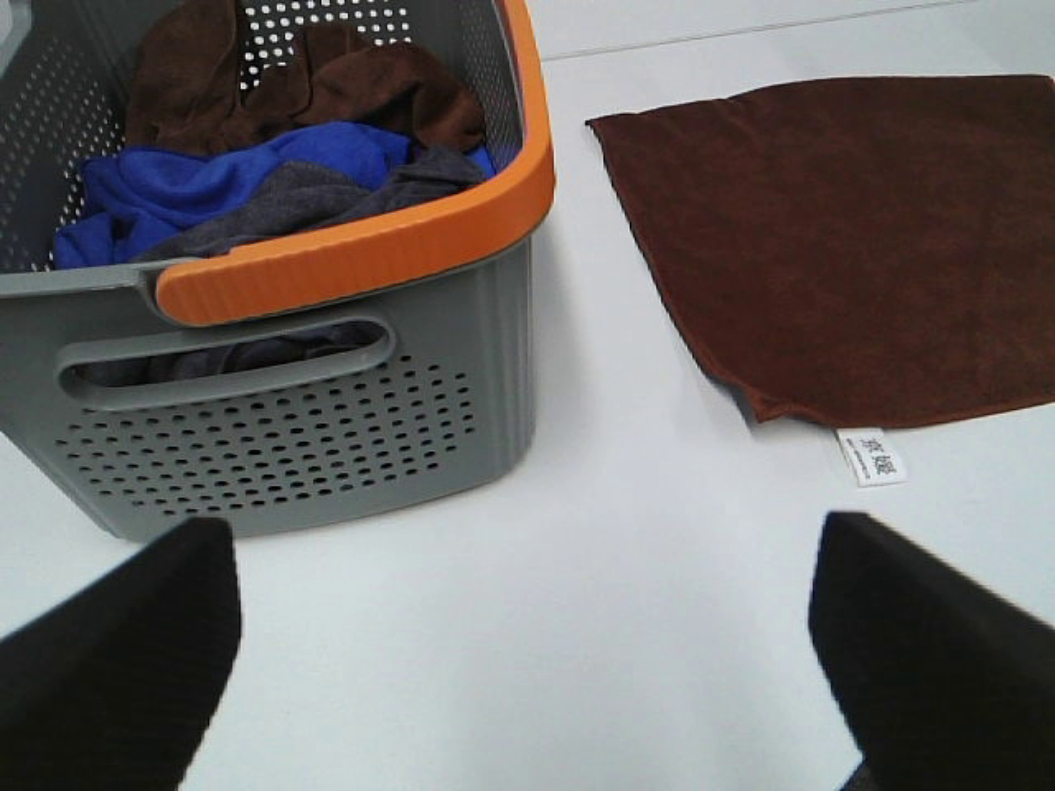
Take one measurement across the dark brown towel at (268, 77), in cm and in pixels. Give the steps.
Real size ≈ 20.4 cm
Opposite edges: (134, 77), (452, 77)
Size in pixels = 452 - 134 = 318 px
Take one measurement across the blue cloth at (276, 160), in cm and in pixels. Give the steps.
Real size ≈ 18.0 cm
Opposite edges: (84, 217), (381, 130)
Size in pixels = √((381 - 84)² + (217 - 130)²) = 309 px
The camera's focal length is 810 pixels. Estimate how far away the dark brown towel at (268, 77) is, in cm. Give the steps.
Depth = focal length · real size / size in pixels = 810 · 20.4 / 318 = 52.0 cm
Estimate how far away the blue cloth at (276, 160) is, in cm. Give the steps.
Depth = focal length · real size / size in pixels = 810 · 18.0 / 309 = 47.2 cm
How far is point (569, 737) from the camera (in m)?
0.341
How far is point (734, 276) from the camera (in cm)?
51.6
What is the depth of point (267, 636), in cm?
37.6
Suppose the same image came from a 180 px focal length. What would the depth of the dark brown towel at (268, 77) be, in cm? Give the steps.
Depth = focal length · real size / size in pixels = 180 · 20.4 / 318 = 11.5 cm
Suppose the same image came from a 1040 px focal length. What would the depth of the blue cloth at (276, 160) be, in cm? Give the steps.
Depth = focal length · real size / size in pixels = 1040 · 18.0 / 309 = 60.6 cm
